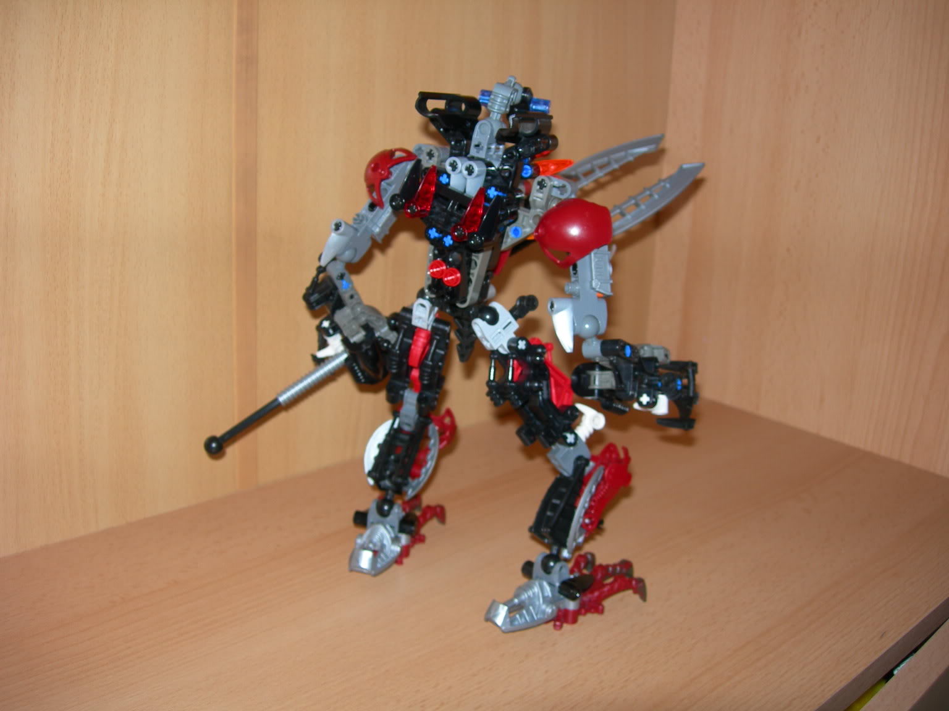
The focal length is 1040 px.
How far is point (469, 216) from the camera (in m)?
0.464
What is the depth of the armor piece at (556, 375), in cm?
53.0
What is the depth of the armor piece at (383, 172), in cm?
52.2
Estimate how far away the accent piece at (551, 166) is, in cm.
47.5
